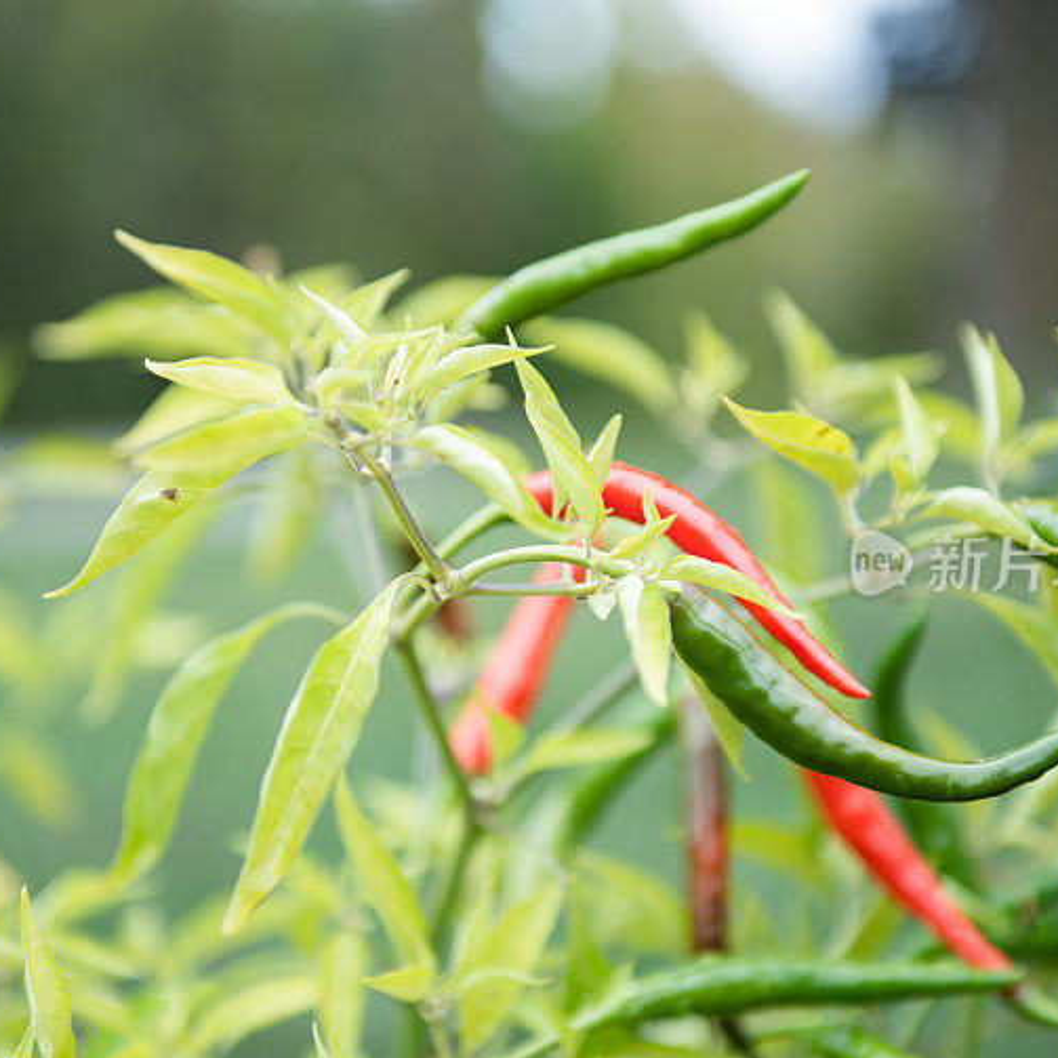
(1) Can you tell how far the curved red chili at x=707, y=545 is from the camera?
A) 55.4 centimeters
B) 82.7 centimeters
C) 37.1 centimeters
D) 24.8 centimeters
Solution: C) 37.1 centimeters
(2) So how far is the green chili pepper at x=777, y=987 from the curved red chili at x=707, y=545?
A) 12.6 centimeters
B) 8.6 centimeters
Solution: B) 8.6 centimeters
